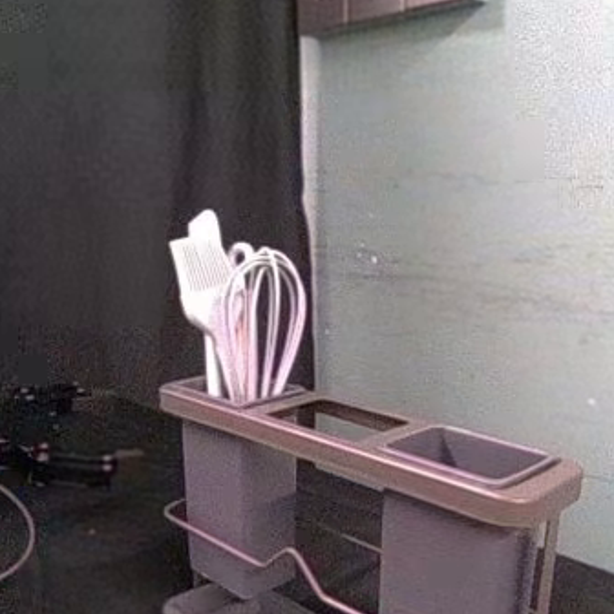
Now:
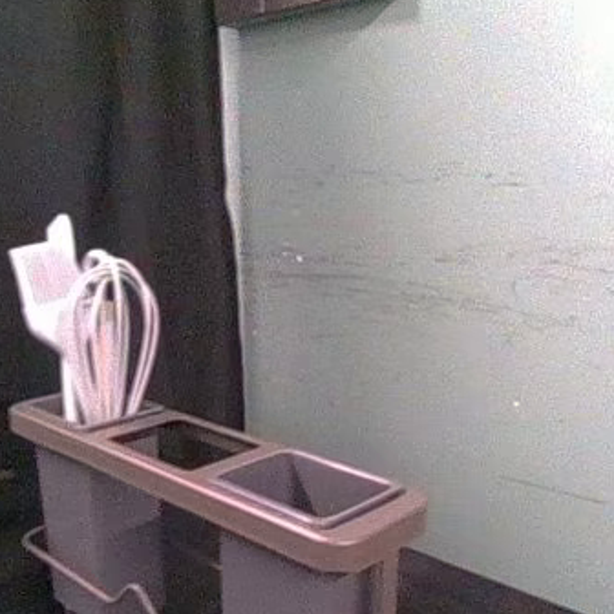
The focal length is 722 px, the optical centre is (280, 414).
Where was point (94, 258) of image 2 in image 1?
[238, 250]
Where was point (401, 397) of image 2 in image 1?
[473, 394]
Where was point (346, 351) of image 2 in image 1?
[418, 349]
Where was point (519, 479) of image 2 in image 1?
[593, 476]
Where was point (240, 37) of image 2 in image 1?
[320, 46]
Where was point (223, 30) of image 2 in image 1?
[305, 39]
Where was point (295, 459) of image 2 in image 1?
[446, 433]
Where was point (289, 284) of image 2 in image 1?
[362, 283]
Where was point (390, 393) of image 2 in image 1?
[462, 391]
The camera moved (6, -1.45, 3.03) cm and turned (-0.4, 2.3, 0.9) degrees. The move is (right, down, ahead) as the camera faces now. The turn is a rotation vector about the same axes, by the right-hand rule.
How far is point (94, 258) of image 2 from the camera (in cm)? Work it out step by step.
In image 1: (238, 250)
Lens distortion: small
Corrected for the turn = (238, 250) rotated by (0.4, -2.3, -0.9) degrees = (206, 245)
Parallax in x = 206 - 94 = 112 px
Pixels from centre = 206 - 280 = -74 px
Depth = (focal length · move right - pixels from centre · move ahead) / parallax = (722 · 6 - (-74) · 3.03) / 112 = (4332 - (-224.22)) / 112 = 4556.22 / 112 = 40.7 cm
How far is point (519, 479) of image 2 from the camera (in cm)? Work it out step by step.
In image 1: (593, 476)
Lens distortion: small
Corrected for the turn = (593, 476) rotated by (0.4, -2.3, -0.9) degrees = (560, 465)
Parallax in x = 560 - 519 = 41 px
Pixels from centre = 560 - 280 = 280 px
Depth = (focal length · move right - pixels from centre · move ahead) / parallax = (722 · 6 - 280 · 3.03) / 41 = (4332 - 848.4) / 41 = 3483.6 / 41 = 85.0 cm
